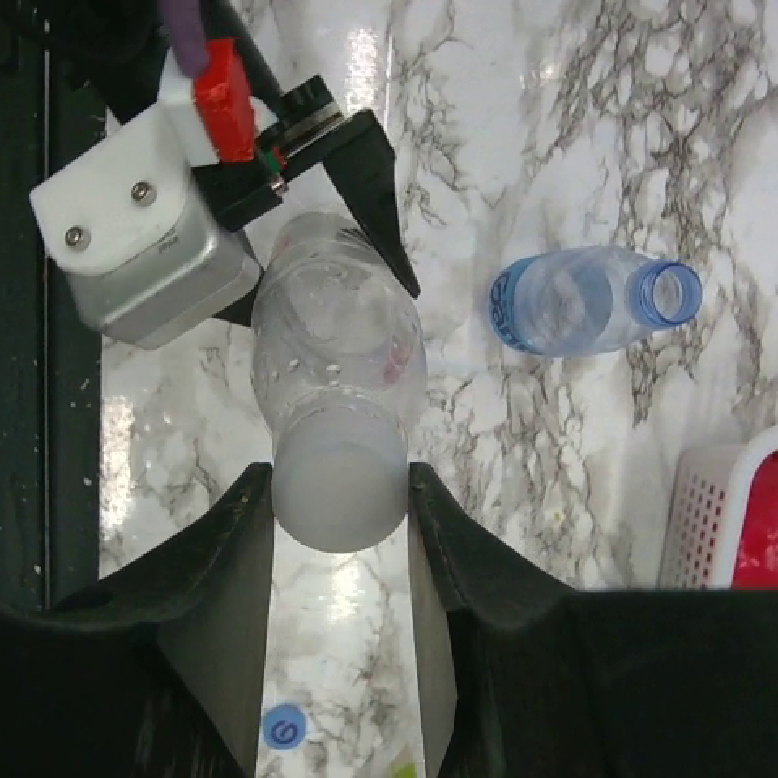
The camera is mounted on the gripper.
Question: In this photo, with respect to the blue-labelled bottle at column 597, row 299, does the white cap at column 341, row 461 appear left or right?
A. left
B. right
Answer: A

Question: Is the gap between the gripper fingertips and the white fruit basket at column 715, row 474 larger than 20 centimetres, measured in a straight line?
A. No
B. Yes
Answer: B

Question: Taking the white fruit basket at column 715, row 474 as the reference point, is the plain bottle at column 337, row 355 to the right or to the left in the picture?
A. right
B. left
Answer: B

